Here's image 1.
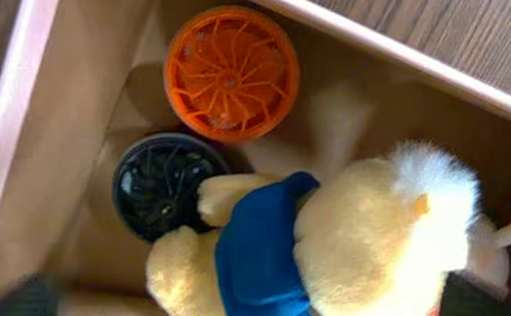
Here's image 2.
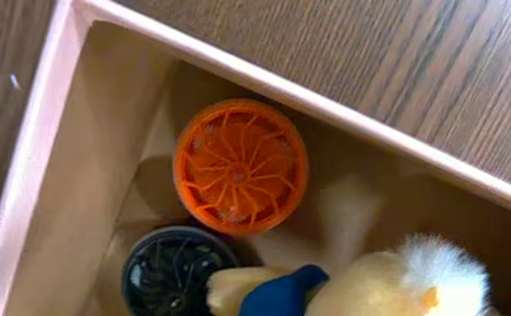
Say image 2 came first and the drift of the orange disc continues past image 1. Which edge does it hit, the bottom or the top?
the top

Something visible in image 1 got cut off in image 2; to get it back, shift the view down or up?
down

